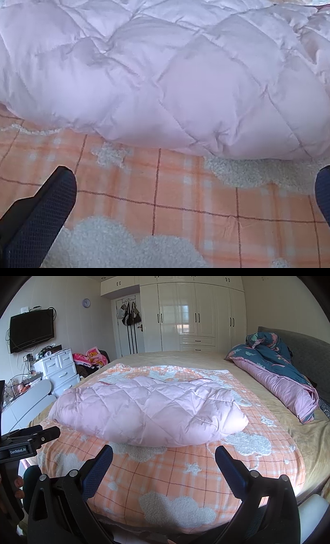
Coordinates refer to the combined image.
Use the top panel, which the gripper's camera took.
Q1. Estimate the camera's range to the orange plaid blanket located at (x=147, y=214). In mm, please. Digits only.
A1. 247

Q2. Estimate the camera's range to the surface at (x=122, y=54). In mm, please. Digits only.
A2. 220

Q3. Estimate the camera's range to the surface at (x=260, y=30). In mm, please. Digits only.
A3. 269

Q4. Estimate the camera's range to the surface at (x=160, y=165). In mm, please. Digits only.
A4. 280

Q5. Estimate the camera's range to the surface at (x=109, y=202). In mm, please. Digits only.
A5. 250

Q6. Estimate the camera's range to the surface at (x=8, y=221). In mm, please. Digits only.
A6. 78

